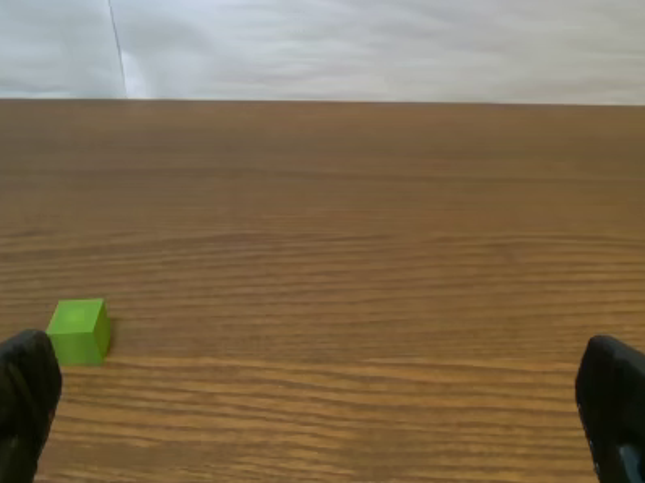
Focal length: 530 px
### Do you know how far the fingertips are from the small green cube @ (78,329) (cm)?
24.2

